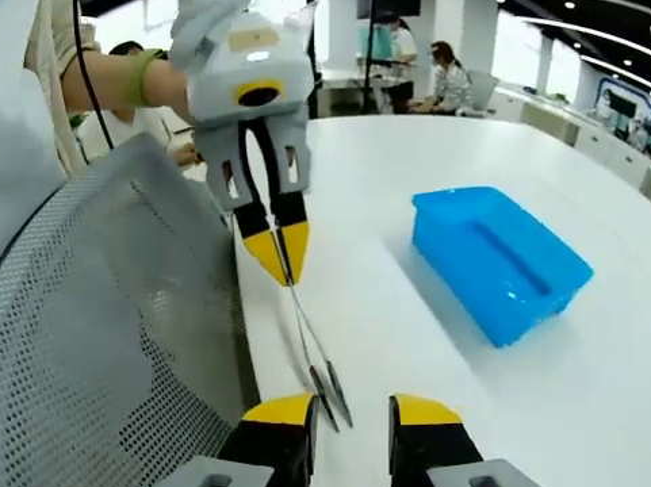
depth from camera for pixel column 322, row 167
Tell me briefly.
I'd estimate 47.0cm.
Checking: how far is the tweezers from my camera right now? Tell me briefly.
About 21.0cm.
